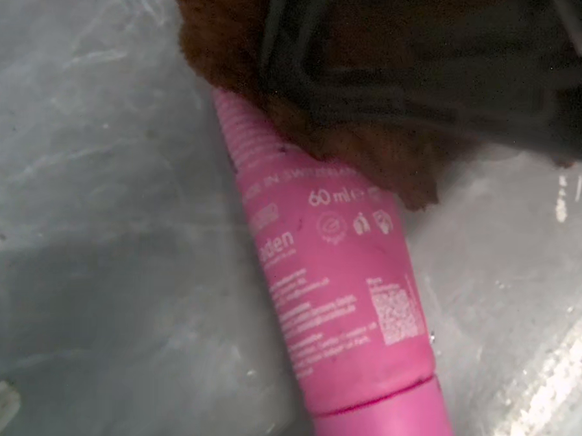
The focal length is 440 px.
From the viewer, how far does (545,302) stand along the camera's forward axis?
10.2 cm

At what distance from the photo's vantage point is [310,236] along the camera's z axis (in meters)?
0.095

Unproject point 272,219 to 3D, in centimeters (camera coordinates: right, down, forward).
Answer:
(-0.3, 0.0, 10.0)

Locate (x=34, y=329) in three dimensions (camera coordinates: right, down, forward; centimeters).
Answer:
(-5.8, 2.5, 12.3)

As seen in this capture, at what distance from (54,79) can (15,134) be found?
1.7 centimetres

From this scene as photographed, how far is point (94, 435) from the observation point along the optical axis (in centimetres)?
11.6

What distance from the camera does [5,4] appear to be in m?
0.143

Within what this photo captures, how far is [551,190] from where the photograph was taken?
0.352ft

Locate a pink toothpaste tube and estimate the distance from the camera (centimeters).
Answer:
(340, 272), 9.3 centimeters

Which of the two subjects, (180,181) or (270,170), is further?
(180,181)

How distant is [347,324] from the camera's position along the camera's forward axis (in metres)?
0.091

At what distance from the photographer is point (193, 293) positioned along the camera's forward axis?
118 mm

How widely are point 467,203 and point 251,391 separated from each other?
0.232ft

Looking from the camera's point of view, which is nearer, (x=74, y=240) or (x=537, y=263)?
(x=537, y=263)

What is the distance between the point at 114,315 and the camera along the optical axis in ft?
0.395

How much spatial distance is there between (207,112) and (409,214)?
6.0cm

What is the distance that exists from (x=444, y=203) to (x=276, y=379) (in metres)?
0.060

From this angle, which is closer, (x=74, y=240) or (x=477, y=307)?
(x=477, y=307)
